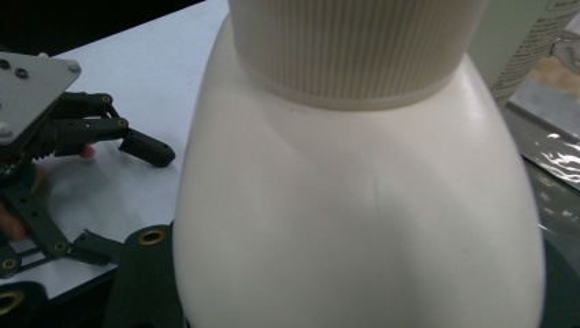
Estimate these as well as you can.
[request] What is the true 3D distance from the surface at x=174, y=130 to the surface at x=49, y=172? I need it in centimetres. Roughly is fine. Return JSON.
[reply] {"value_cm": 11}
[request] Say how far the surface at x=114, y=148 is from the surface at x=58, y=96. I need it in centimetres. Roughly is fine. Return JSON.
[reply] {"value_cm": 13}
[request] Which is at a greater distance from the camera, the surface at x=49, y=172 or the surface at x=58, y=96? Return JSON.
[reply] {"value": "surface at x=49, y=172"}
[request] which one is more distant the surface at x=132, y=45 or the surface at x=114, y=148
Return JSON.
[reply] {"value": "surface at x=132, y=45"}
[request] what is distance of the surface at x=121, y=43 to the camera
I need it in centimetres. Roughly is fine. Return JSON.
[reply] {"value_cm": 37}
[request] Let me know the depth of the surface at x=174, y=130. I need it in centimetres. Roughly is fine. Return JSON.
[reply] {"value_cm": 29}
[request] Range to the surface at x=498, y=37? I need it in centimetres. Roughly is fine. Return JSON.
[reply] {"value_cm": 16}
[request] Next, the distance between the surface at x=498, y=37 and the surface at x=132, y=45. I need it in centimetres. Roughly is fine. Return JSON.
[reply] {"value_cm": 38}
